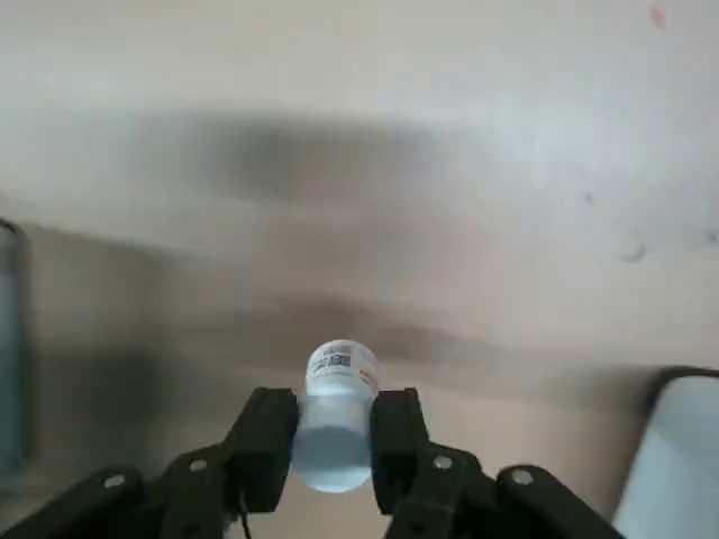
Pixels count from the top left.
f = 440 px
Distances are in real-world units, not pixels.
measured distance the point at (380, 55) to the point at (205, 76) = 8 centimeters
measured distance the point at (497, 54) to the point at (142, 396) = 24 centimeters
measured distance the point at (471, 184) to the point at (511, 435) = 13 centimeters
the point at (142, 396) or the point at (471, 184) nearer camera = the point at (471, 184)
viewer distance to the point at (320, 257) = 21 centimeters
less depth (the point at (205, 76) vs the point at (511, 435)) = the point at (205, 76)
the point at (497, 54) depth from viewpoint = 18 centimeters
